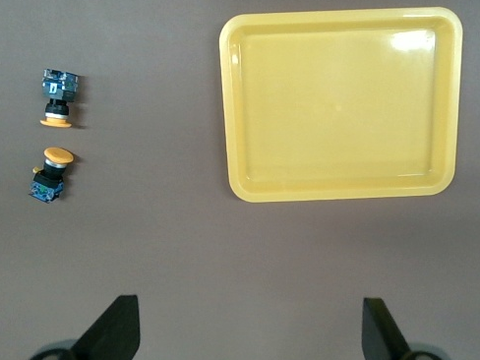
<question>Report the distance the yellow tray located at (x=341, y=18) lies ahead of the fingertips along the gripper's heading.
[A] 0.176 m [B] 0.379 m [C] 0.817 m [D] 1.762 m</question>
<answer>B</answer>
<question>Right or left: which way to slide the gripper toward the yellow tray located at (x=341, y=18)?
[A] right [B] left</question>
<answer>A</answer>
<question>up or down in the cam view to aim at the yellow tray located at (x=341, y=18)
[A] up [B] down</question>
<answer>A</answer>
